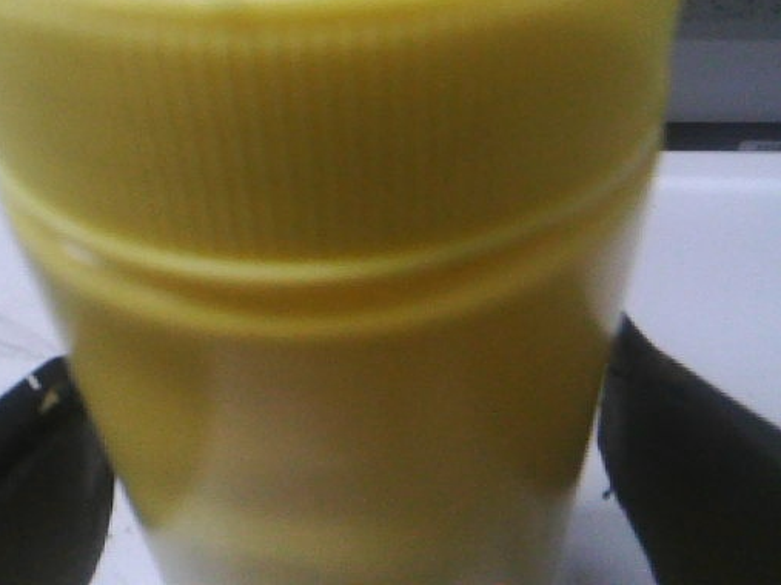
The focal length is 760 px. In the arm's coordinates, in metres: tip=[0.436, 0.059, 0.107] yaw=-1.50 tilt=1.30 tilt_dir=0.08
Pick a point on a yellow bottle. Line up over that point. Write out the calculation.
Yellow bottle: at (316, 103)
Spot straight below the gripper: (353, 405)
Gap right in the image ~ -0.003 m
Gap up in the image ~ 0.026 m
Image right, in the arm's axes = (cos(yaw), sin(yaw)) = (cos(-1.50), sin(-1.50)) = (0.071, -0.997)
Image up, in the arm's axes = (-sin(yaw), cos(yaw)) = (0.997, 0.071)
Move = gap right * image right + gap up * image up = -0.003 * (0.071, -0.997) + 0.026 * (0.997, 0.071) = (0.026, 0.005) m
Target = tip + move = (0.436, 0.059) + (0.026, 0.005) = (0.462, 0.064) m
Length of the move = sqrt(0.026**2 + 0.005**2) = 0.026 m
Lined up before the move (within 0.02 m)? 0.026 >= 0.02, so no
